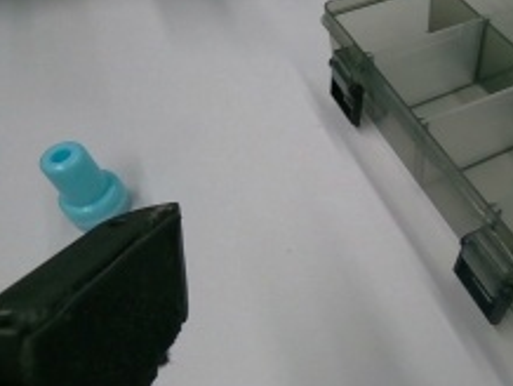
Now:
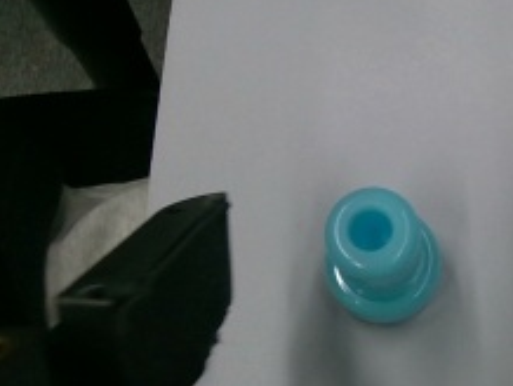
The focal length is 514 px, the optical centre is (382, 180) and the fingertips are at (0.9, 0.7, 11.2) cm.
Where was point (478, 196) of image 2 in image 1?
[148, 162]
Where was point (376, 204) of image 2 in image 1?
[64, 146]
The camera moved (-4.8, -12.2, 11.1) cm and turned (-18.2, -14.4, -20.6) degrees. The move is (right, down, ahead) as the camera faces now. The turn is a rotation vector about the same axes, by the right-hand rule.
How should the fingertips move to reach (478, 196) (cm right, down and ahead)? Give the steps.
Match in image 1: (148, 162)
Lens distortion: small
Corrected for the turn = (148, 162) rotated by (18.2, 14.4, 20.6) degrees = (327, -60)
Disparity in y = -60 - 196 = -256 px
Pixels from centre = -60 - 180 = -240 px
Depth = (focal length · move down - pixels from centre · move ahead) / disparity = (514 · (-12.2) - (-240) · 11.1) / (-256) = (-6270.8 - (-2664)) / (-256) = -3606.8 / (-256) = 14.1 cm
Right of the camera = (x - centre x) · depth / focal length = (478 - 382) · 14.1 / 514 = 2.6 cm
Down from the camera = (y - centre y) · depth / focal length = (196 - 180) · 14.1 / 514 = 0.4 cm
From the fingertips = (right, down, depth) - fingertips = (2.6, 0.4, 14.1) - (0.9, 0.7, 11.2) = (1.7, -0.3, 2.9) cm
Is that point where the fingertips would close? no
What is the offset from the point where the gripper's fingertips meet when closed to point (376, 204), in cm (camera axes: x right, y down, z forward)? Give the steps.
Match in image 1: (64, 146)
Lens distortion: small
Corrected for the turn = (64, 146) rotated by (18.2, 14.4, 20.6) degrees = (257, -101)
Disparity in y = -101 - 204 = -305 px
Pixels from centre = -101 - 180 = -281 px
Depth = (focal length · move down - pixels from centre · move ahead) / disparity = (514 · (-12.2) - (-281) · 11.1) / (-305) = (-6270.8 - (-3119.1)) / (-305) = -3151.7 / (-305) = 10.3 cm
Right of the camera = (x - centre x) · depth / focal length = (376 - 382) · 10.3 / 514 = -0.1 cm
Down from the camera = (y - centre y) · depth / focal length = (204 - 180) · 10.3 / 514 = 0.5 cm
From the fingertips = (right, down, depth) - fingertips = (-0.1, 0.5, 10.3) - (0.9, 0.7, 11.2) = (-1.0, -0.2, -0.9) cm
Is that point where the fingertips would close? yes
